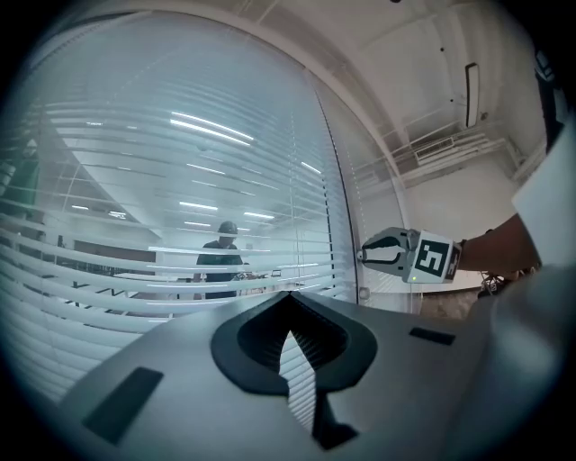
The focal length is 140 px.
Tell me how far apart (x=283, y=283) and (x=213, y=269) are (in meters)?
0.103

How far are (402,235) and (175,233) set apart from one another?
388 millimetres

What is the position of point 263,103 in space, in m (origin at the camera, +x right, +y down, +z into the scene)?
(-0.062, -0.301, 0.254)

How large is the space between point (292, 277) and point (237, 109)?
0.333m

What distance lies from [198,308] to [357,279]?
0.327 metres

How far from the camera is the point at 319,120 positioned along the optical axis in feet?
1.365

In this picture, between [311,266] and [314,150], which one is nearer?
[311,266]

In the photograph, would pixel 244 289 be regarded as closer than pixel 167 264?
No

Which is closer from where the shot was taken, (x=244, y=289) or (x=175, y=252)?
(x=175, y=252)

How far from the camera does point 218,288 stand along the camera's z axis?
0.473ft

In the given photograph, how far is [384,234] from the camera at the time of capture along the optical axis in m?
0.274

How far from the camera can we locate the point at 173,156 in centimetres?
13.1

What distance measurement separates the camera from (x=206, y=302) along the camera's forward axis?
5.31 inches

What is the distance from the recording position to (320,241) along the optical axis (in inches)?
10.47

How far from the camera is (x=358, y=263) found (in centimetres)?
31.6

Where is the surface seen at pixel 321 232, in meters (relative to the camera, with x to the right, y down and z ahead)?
(0.067, 0.007, 0.274)

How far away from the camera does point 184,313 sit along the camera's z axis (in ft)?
0.391

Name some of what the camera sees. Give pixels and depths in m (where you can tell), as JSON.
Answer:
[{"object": "blinds", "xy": [162, 225], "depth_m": 0.119}, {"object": "person", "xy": [221, 262]}]
